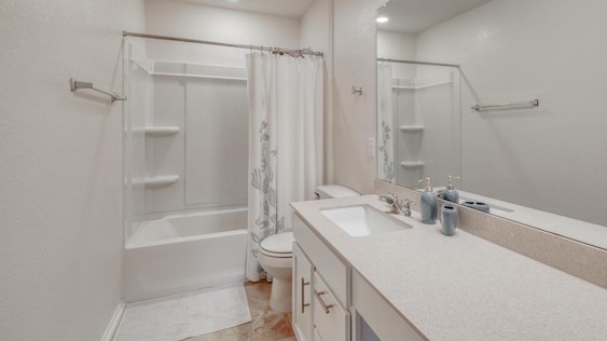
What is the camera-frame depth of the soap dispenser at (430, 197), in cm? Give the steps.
Edges: (428, 177), (428, 224)
Physical size across the line of sight: about 21.6 cm
Size in the image = 224 - 177 = 47 px
Focal length: about 280 px
Distance from the camera = focal length * physical size / size in the image = 280 * 21.6 / 47 = 128.7 cm
